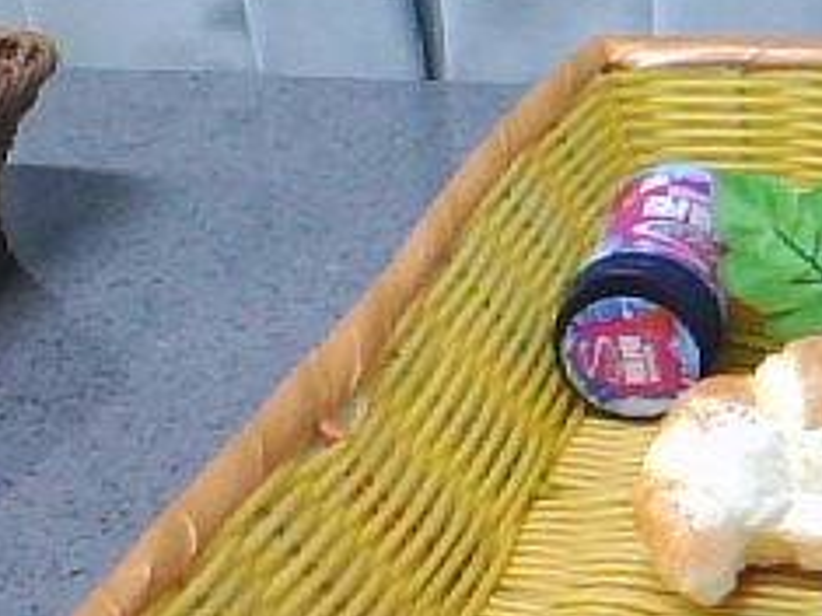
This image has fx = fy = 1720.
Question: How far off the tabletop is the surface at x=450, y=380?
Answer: Approximately 42 mm

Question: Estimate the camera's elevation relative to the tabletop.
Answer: Approximately 267 mm

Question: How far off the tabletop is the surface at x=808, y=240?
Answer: Approximately 52 mm

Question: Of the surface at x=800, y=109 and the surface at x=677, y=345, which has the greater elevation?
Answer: The surface at x=800, y=109

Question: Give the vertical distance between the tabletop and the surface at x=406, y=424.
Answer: Approximately 45 mm

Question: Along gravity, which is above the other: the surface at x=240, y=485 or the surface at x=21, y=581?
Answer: The surface at x=240, y=485

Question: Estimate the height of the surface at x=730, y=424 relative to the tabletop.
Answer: Approximately 50 mm

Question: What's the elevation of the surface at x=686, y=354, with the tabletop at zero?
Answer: Approximately 34 mm

